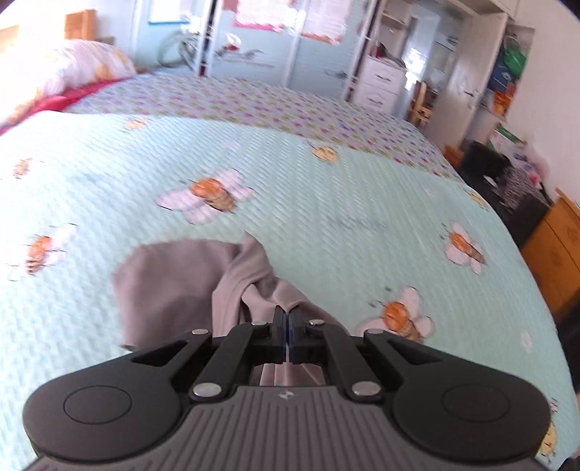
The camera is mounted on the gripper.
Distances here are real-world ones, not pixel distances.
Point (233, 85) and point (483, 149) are 1.5 meters apart.
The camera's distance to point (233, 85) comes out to 1.1 meters.
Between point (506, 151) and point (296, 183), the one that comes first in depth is point (296, 183).
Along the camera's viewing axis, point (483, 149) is 1.2 meters out.
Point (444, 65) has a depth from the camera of 2.8 meters.
